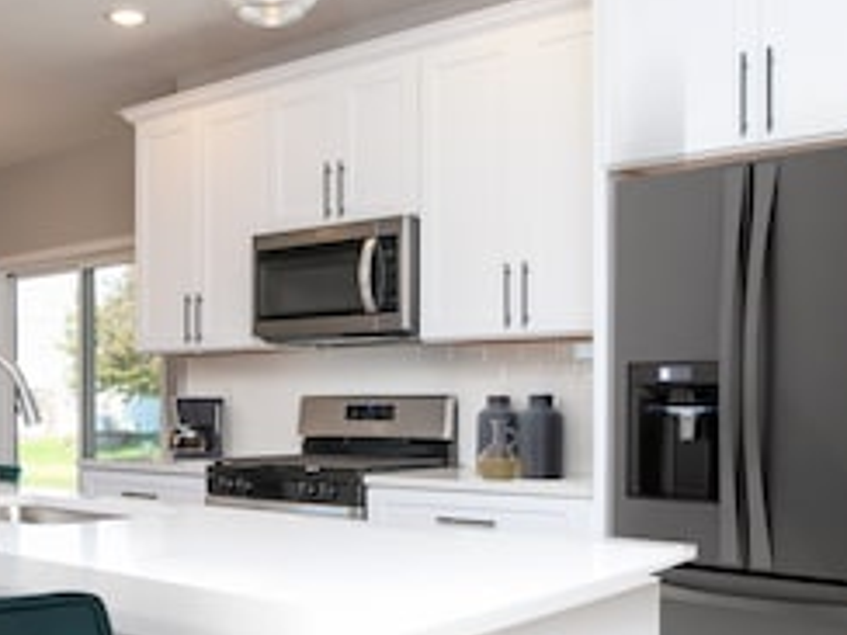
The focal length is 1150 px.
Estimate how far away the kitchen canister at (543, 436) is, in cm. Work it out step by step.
Endpoints: (540, 393), (540, 479)
True span: about 29.9 cm
Span in pixels = 479 - 393 = 86 px
Depth = focal length * true span / span in pixels = 1150 * 29.9 / 86 = 399.8 cm
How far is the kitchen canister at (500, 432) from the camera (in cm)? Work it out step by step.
Endpoints: (497, 394), (497, 479)
True span: about 30.2 cm
Span in pixels = 479 - 394 = 85 px
Depth = focal length * true span / span in pixels = 1150 * 30.2 / 85 = 408.6 cm
